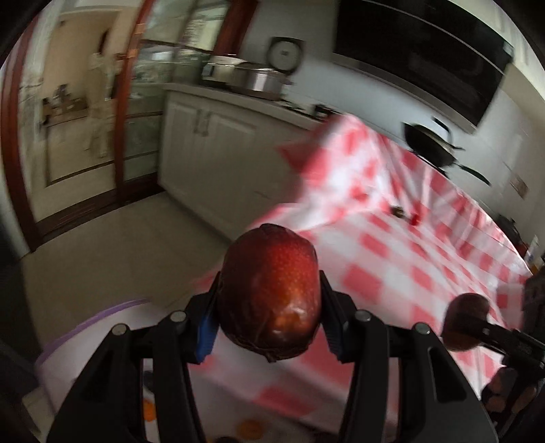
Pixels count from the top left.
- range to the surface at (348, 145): 32.2 centimetres.
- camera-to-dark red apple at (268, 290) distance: 7.8 centimetres.
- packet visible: False.
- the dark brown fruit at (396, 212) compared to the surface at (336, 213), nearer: The surface at (336, 213).
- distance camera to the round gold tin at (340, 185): No round gold tin visible.
